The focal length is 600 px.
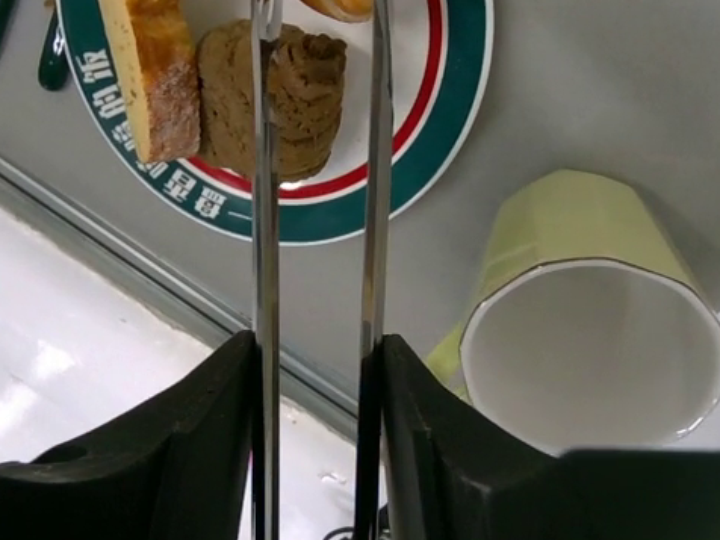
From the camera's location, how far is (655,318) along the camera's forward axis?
0.192 metres

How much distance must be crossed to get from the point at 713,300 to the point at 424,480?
0.268 meters

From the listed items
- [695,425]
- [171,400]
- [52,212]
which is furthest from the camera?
[52,212]

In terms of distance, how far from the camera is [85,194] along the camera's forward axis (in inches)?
13.53

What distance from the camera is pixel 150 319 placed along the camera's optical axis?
1.260ft

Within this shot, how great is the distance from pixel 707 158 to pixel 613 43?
65 mm

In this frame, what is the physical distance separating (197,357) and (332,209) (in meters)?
0.158

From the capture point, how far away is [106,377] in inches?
16.68

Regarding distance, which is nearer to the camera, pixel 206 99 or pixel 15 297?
pixel 206 99

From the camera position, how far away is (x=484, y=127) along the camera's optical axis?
0.898 ft

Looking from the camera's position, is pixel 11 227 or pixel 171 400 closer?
pixel 171 400

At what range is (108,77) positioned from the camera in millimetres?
290

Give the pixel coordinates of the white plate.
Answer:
[450,91]

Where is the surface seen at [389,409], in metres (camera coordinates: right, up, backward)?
(0.006, -0.027, -0.115)

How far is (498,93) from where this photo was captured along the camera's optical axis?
0.871 ft

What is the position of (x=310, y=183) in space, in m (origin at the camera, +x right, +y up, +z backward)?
(-0.025, 0.043, -0.299)

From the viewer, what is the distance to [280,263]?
1.090 ft

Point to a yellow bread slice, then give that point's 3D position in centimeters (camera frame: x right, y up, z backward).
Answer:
[139,14], at (-8.0, 9.3, -21.1)

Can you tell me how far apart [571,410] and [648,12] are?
0.160m
